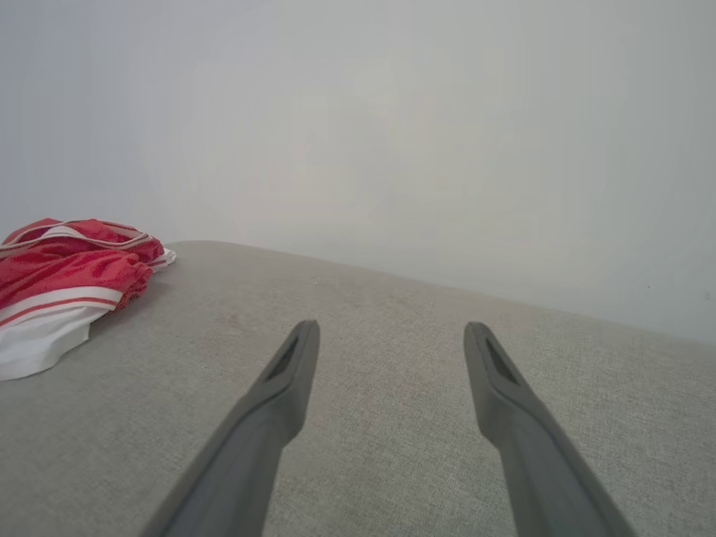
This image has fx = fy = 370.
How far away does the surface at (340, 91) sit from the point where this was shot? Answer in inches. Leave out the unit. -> 21.1
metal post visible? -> no
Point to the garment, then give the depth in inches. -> (38, 277), 13.1 inches
